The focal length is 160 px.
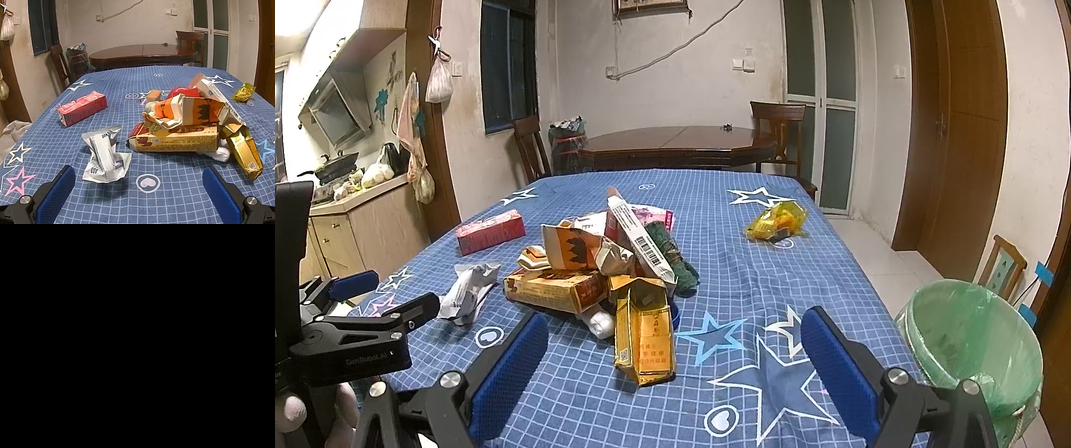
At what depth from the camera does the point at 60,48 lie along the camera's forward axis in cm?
171.0

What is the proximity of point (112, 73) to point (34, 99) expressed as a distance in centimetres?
116.6

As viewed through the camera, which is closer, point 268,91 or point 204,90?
point 204,90

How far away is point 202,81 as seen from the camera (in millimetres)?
297

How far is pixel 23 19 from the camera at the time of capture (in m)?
1.080

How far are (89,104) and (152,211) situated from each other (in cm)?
31.9

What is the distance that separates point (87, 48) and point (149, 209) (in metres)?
2.473

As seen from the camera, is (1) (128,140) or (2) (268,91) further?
(2) (268,91)

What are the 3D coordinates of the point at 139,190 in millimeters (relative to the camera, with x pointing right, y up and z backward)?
(2, -117, -214)

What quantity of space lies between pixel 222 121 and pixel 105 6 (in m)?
2.382

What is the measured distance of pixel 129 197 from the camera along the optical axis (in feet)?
0.674

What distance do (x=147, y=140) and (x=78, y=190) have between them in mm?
148

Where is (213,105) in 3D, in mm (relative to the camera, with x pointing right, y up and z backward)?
(129, 12, -245)

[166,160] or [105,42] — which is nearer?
[166,160]

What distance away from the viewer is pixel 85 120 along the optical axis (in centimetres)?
40.7

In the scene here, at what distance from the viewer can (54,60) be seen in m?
1.612

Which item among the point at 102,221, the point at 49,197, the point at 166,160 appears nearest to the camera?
the point at 49,197

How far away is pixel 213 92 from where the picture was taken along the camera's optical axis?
28.0 centimetres

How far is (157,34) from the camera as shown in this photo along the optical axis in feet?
6.849

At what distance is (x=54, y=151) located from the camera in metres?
0.301

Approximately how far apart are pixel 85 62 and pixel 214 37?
200.0 cm

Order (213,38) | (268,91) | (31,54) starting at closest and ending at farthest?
(31,54) < (268,91) < (213,38)

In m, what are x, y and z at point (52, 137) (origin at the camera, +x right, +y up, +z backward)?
(-0.213, -0.061, -0.350)
